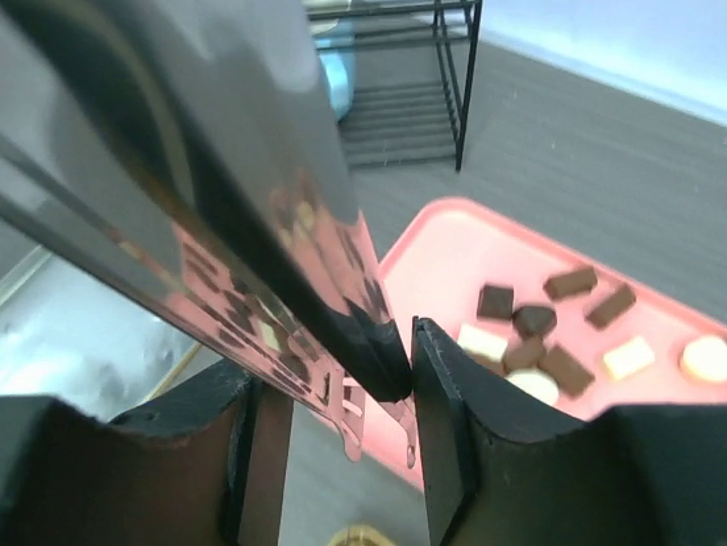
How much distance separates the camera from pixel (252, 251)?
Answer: approx. 6.8 cm
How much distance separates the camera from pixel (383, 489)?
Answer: approx. 34.7 cm
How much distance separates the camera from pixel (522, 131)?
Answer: approx. 49.7 cm
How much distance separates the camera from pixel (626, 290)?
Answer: approx. 38.7 cm
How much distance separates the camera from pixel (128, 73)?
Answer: approx. 4.5 cm
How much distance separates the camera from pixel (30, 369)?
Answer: approx. 40.6 cm
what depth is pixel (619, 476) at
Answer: approx. 3.7 cm
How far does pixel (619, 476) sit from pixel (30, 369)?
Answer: approx. 46.8 cm
